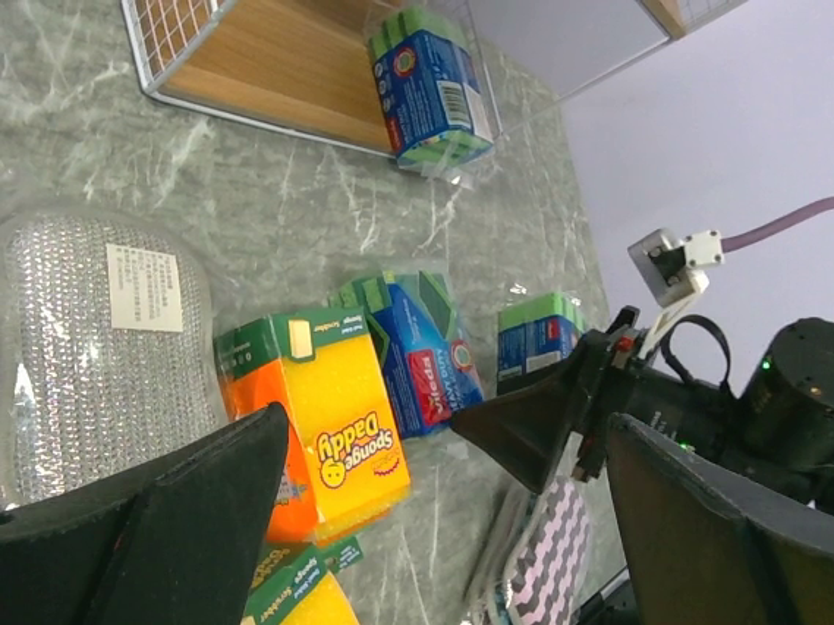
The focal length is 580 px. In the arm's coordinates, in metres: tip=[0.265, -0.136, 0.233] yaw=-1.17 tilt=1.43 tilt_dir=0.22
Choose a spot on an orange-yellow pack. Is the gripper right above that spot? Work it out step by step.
Orange-yellow pack: pixel (308, 360)
Going straight down, the gripper lands at: (95, 517)
Error right in the image ~ 0.060 m
Error up in the image ~ 0.087 m
Image right, in the arm's axes = (cos(yaw), sin(yaw)) = (cos(-1.17), sin(-1.17)) = (0.390, -0.921)
Image up, in the arm's axes = (-sin(yaw), cos(yaw)) = (0.921, 0.390)
Move = error right * image right + error up * image up = 0.060 * (0.390, -0.921) + 0.087 * (0.921, 0.390) = (0.104, -0.021) m
New position = tip + move = (0.265, -0.136) + (0.104, -0.021) = (0.369, -0.157) m
Length of the move = sqrt(0.104**2 + (-0.021)**2) = 0.106 m
Lined up (within 0.02 m)? 0.106 >= 0.02, so no
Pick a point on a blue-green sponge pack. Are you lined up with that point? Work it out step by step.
Blue-green sponge pack: pixel (431, 380)
Going straight down, the gripper lands at: (95, 517)
Error right in the image ~ 0.160 m
Error up in the image ~ 0.111 m
Image right, in the arm's axes = (cos(yaw), sin(yaw)) = (cos(-1.17), sin(-1.17)) = (0.390, -0.921)
Image up, in the arm's axes = (-sin(yaw), cos(yaw)) = (0.921, 0.390)
Move = error right * image right + error up * image up = 0.160 * (0.390, -0.921) + 0.111 * (0.921, 0.390) = (0.165, -0.104) m
New position = tip + move = (0.265, -0.136) + (0.165, -0.104) = (0.430, -0.240) m
Length of the move = sqrt(0.165**2 + (-0.104)**2) = 0.195 m
Lined up (within 0.02 m)? 0.195 >= 0.02, so no
